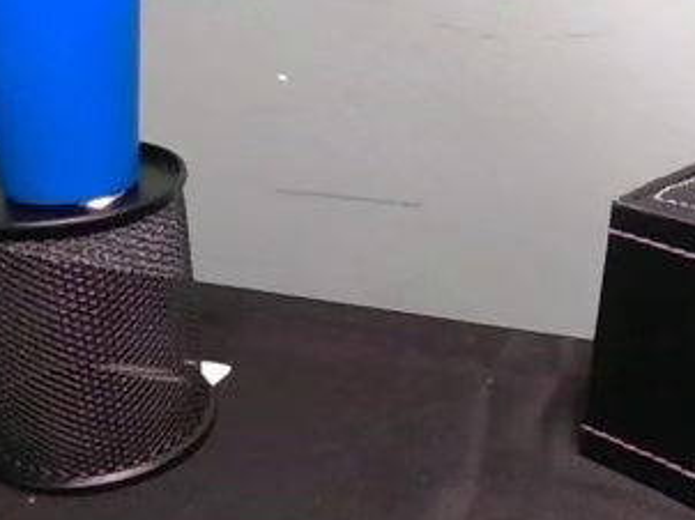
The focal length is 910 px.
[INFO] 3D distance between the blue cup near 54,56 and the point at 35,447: 13.0 cm
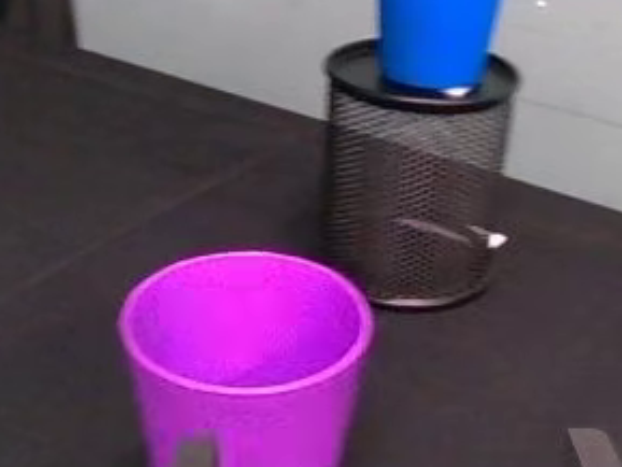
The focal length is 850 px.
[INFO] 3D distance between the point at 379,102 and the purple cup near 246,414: 17.2 cm
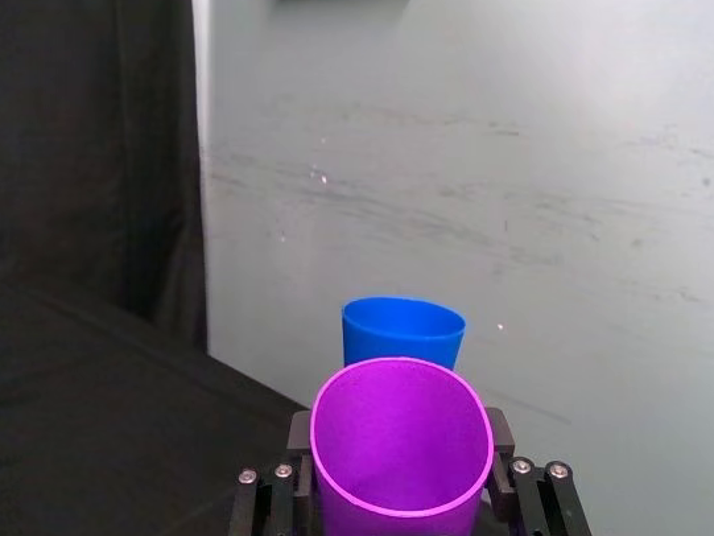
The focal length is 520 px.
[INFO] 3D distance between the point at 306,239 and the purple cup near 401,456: 71.0 cm
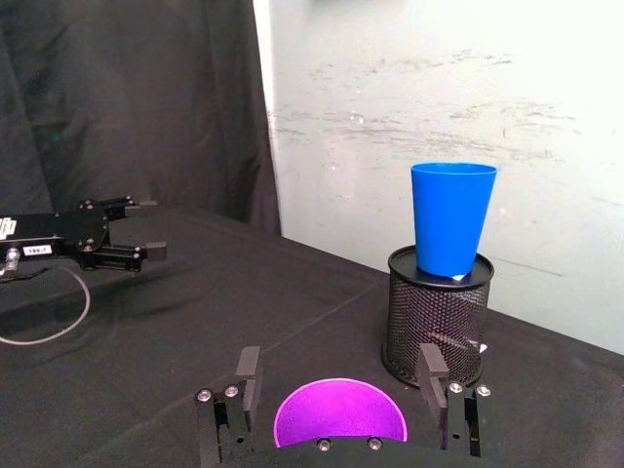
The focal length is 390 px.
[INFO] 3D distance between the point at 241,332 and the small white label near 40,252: 20.6 cm
